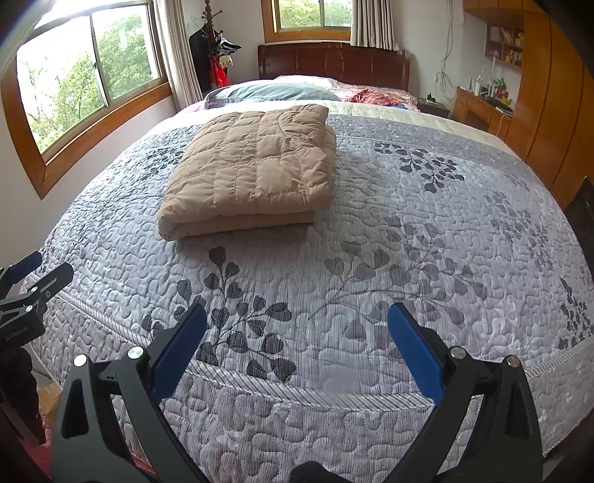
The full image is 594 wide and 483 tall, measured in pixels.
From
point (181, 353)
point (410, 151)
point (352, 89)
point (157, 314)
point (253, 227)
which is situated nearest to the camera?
point (181, 353)

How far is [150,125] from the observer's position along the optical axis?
135.7cm

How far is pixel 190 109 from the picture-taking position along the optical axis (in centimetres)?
100.2

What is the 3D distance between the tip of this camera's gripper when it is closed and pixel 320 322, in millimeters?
98

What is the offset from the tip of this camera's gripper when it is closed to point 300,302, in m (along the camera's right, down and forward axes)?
(0.003, 0.024, 0.100)

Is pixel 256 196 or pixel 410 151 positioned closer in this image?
pixel 256 196

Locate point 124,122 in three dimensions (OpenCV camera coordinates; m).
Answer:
(-1.230, -0.868, 1.106)

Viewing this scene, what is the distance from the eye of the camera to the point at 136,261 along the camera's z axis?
278 mm

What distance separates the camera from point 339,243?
0.274 meters

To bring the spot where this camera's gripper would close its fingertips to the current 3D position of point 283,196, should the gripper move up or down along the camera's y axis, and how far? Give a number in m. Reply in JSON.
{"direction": "up", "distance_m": 0.086}

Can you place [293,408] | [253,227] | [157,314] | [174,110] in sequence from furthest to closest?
1. [174,110]
2. [253,227]
3. [157,314]
4. [293,408]

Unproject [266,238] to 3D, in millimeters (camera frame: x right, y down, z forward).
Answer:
(-38, -7, 285)

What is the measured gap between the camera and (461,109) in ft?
6.005

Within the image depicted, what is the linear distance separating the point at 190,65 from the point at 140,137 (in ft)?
2.734

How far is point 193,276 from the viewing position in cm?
25.6

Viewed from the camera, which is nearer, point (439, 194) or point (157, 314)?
point (157, 314)

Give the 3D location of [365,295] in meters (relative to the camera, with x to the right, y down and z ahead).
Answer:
(0.072, 0.055, 0.229)

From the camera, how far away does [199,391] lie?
0.173m

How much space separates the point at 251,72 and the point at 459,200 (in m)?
2.817

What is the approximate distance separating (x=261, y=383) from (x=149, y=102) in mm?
2025

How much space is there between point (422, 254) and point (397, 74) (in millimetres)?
2720

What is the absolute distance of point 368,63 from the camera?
1.873 m

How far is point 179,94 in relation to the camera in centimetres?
148.3

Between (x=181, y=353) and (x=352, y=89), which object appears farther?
(x=352, y=89)

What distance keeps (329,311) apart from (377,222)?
14.2cm

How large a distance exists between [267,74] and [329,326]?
9.449 ft

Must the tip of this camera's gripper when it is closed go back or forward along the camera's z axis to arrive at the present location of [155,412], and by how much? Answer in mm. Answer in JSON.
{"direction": "back", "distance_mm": 89}
